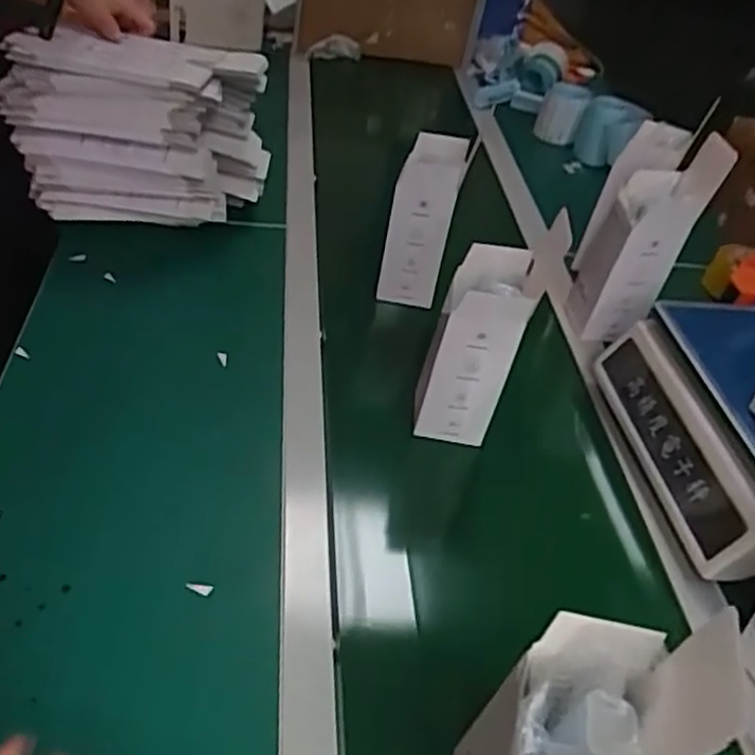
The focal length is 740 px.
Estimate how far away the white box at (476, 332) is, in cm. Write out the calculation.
Edges: (509, 246), (443, 441)
True size ≈ 20.2 cm
Size in the image = √((509 − 443)² + (441 − 246)²) = 206 px
Distance = focal length × true size / size in the image = 740 × 20.2 / 206 = 72.6 cm
